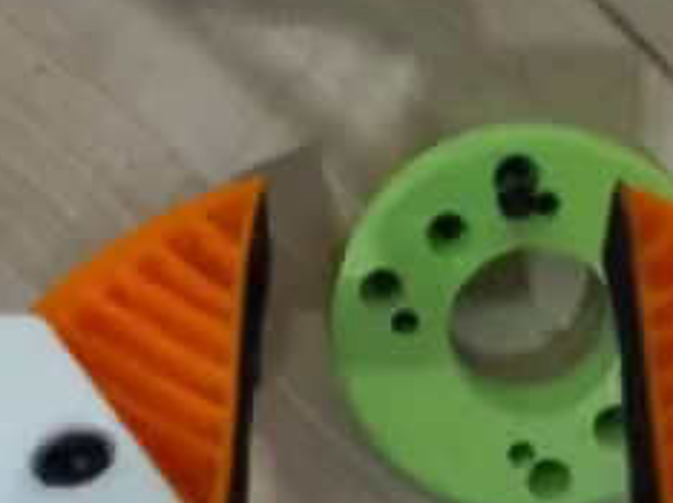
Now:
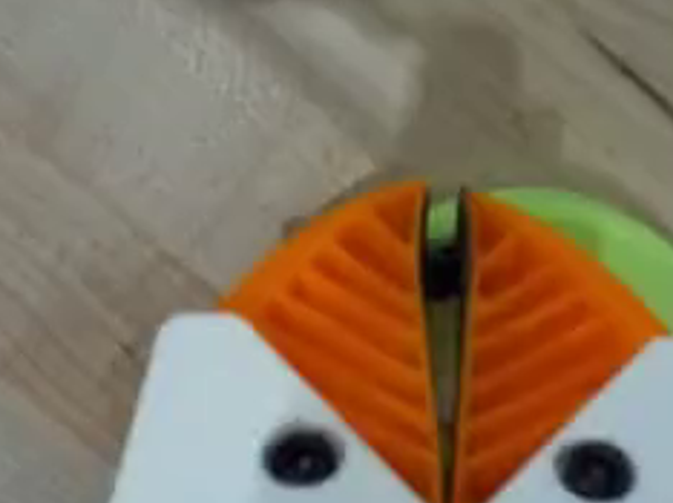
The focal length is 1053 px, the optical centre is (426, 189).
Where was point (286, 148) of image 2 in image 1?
[310, 81]
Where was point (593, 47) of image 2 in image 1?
[591, 0]
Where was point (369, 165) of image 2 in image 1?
[387, 101]
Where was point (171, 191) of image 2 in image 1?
[204, 117]
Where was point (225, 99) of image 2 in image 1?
[257, 34]
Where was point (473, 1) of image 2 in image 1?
out of view
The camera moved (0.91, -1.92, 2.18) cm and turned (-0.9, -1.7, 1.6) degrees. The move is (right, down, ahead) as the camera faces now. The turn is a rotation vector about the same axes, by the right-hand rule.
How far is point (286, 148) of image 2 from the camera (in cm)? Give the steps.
Same point in image 1: (310, 81)
Lens distortion: small
Corrected for the turn = (310, 81) rotated by (0.9, 1.7, -1.6) degrees = (338, 67)
Shift in y = 67 - 148 = -81 px
Pixels from centre = 67 - 189 = -122 px
Depth = (focal length * move down - pixels from centre * move ahead) / shift = (1053 * (-1.92) - (-122) * 2.18) / (-81) = (-2021.76 - (-265.96)) / (-81) = -1755.8 / (-81) = 21.7 cm
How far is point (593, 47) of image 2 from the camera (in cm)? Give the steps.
Same point in image 1: (591, 0)
Lens distortion: small
Corrected for the turn = (591, 0) rotated by (0.9, 1.7, -1.6) degrees = (618, -23)
Shift in y = -23 - 47 = -70 px
Pixels from centre = -23 - 189 = -212 px
Depth = (focal length * move down - pixels from centre * move ahead) / shift = (1053 * (-1.92) - (-212) * 2.18) / (-70) = (-2021.76 - (-462.16)) / (-70) = -1559.6 / (-70) = 22.3 cm
